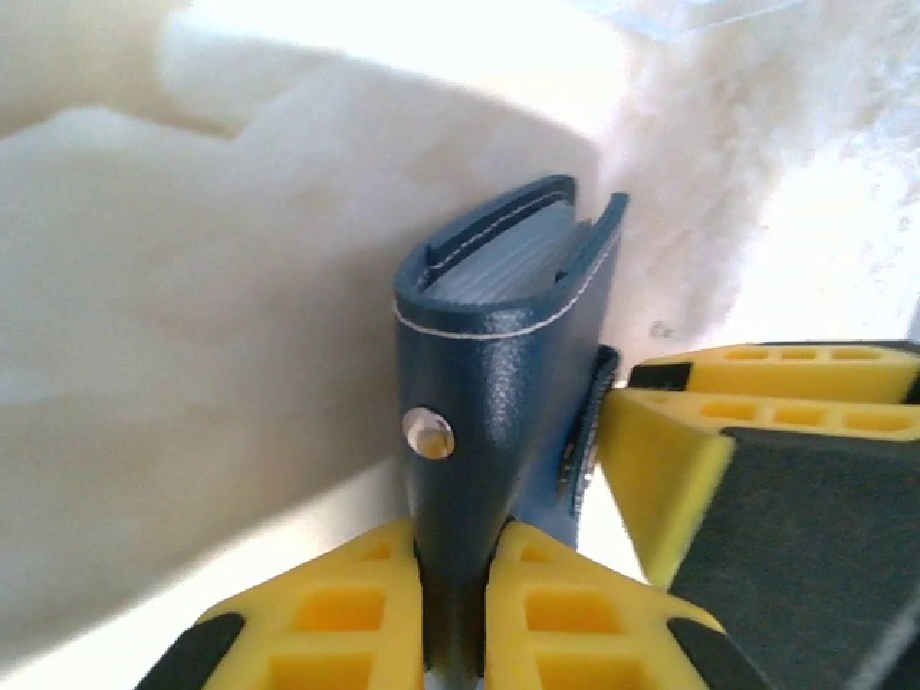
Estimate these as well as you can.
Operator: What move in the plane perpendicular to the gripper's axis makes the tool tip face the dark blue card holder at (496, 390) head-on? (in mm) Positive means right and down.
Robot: [+5, -39]
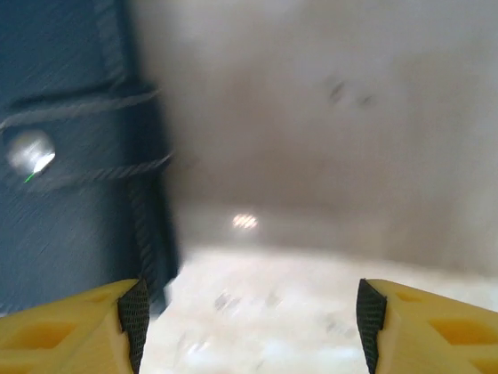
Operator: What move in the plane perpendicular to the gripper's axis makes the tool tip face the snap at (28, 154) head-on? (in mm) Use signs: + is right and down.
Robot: [-54, -38]
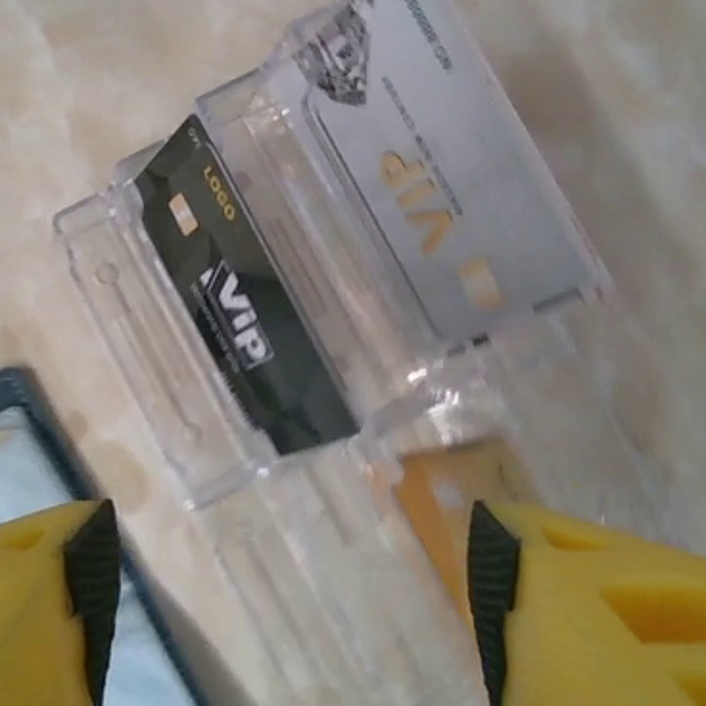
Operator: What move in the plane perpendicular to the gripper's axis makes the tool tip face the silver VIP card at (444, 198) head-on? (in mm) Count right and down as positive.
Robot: [+37, -5]
